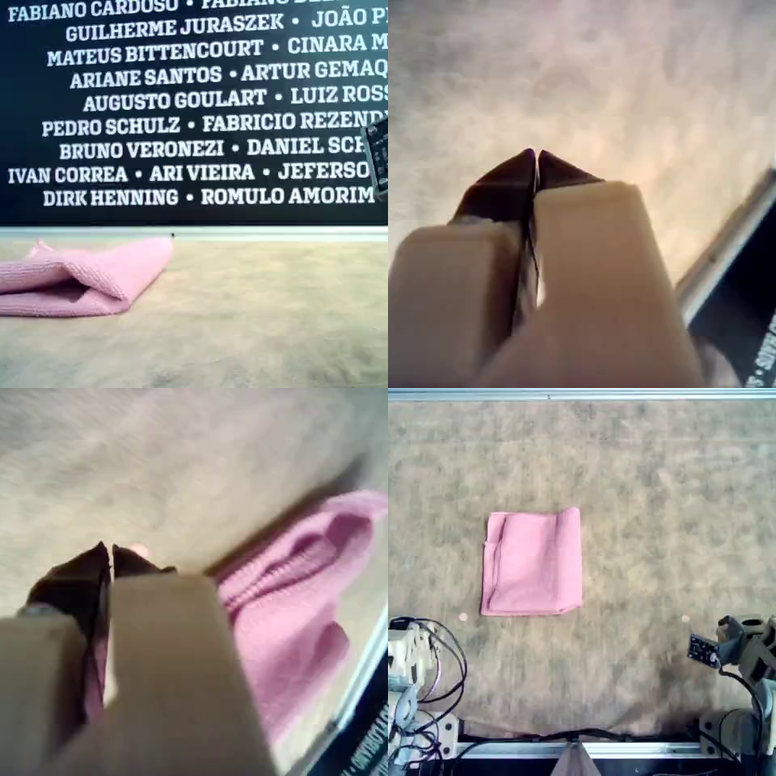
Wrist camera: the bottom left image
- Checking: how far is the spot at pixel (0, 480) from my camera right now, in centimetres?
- ~8.2 centimetres
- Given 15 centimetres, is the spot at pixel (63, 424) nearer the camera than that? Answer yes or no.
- yes
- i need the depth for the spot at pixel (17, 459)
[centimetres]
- ~8.3 centimetres
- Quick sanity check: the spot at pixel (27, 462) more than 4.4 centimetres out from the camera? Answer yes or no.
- yes
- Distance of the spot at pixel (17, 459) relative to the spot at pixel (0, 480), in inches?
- ~0.2 inches
